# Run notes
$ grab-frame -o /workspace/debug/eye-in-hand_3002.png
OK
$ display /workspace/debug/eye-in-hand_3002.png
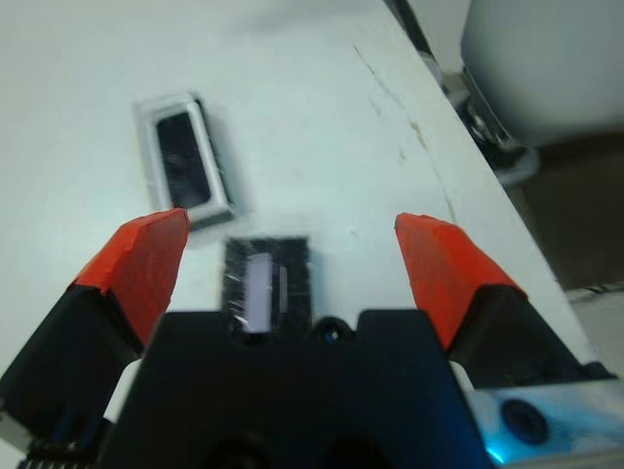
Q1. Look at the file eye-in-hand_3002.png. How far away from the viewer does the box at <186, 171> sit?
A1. 198 millimetres

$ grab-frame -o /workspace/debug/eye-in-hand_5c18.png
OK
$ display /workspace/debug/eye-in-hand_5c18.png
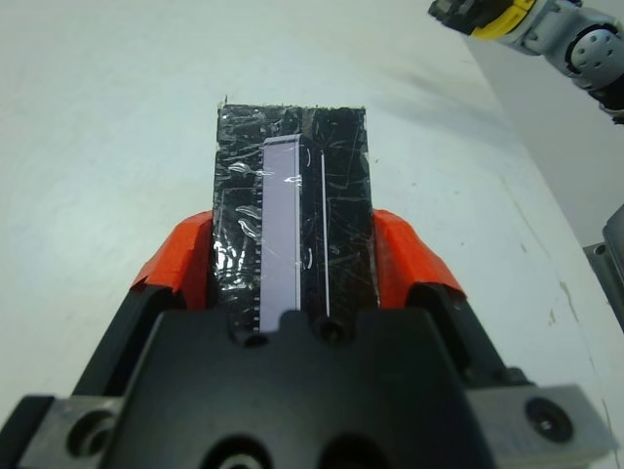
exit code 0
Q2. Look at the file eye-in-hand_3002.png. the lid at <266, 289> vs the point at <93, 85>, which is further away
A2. the point at <93, 85>

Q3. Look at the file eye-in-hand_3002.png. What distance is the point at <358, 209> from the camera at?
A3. 214 millimetres

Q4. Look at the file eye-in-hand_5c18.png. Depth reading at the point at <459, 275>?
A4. 175 millimetres

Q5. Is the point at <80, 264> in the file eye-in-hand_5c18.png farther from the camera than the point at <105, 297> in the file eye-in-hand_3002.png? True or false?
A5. true

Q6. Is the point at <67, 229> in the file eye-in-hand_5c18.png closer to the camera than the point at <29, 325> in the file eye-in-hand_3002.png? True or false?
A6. true

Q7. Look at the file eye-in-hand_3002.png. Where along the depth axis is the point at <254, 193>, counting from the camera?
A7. 218 millimetres

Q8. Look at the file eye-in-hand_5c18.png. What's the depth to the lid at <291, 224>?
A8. 108 millimetres

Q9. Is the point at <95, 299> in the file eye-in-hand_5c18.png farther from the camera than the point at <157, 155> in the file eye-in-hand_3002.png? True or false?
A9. false

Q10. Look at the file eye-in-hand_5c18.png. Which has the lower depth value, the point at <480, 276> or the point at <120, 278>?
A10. the point at <120, 278>

